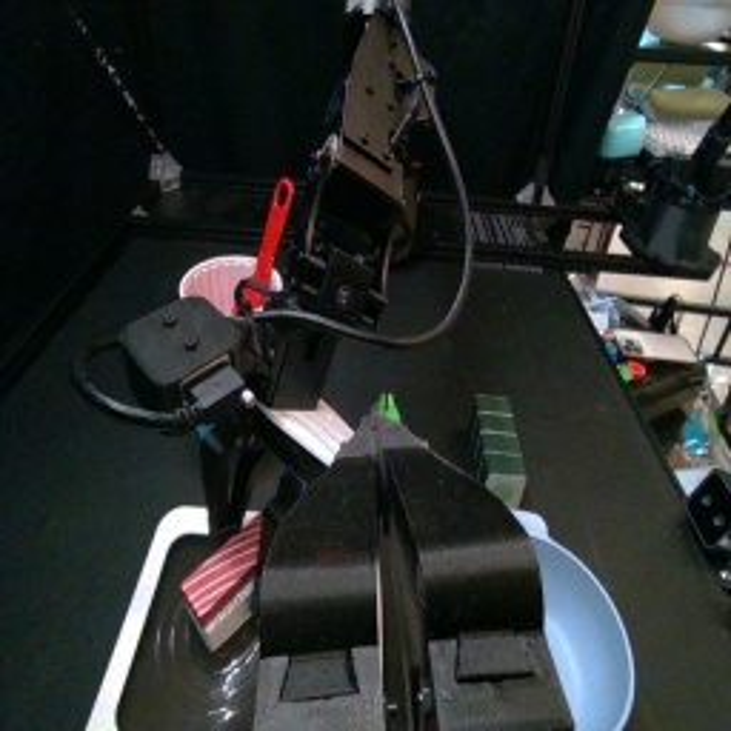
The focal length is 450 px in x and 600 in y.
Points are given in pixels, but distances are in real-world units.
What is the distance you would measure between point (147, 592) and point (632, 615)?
1.387ft

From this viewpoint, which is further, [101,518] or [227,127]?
[227,127]

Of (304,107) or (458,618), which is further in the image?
(304,107)

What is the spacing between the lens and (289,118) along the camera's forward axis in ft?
3.031

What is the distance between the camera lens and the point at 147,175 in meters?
0.898

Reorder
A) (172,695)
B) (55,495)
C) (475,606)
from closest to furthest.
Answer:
1. (475,606)
2. (172,695)
3. (55,495)

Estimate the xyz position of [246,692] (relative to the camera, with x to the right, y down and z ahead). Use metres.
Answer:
(-0.090, 0.182, 0.333)

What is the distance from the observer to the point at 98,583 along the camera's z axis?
39.1 centimetres

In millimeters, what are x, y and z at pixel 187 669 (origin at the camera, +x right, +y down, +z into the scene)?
(-137, 172, 338)

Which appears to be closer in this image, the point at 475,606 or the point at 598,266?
the point at 475,606

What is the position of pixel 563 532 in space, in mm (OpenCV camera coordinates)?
(199, 124, 451)

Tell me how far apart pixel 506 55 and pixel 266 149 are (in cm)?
50.9

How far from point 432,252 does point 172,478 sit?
1.714ft

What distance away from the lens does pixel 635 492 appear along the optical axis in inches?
19.13

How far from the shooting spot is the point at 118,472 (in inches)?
18.34

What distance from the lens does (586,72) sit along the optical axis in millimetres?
879

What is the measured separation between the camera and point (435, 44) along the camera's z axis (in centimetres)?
86.6

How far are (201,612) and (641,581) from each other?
392mm

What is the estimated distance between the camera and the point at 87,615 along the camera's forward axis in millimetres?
374

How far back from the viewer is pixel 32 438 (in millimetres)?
490

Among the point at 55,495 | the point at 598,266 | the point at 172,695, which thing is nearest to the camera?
the point at 172,695

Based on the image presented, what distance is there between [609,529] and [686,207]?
19.35 inches

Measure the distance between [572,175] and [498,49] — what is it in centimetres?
25.3
